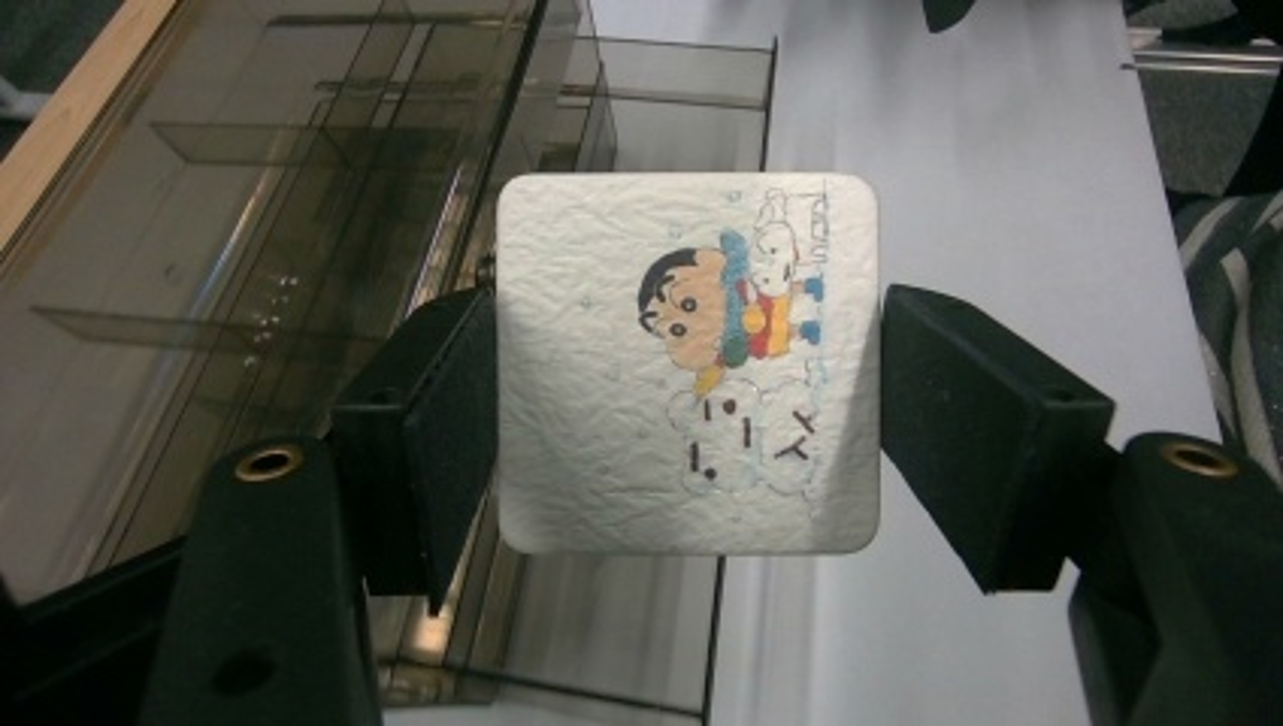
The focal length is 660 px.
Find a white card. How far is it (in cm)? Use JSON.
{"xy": [688, 297], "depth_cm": 9.7}
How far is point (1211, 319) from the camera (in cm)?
27.6
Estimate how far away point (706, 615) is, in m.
0.21
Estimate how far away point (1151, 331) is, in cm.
23.9
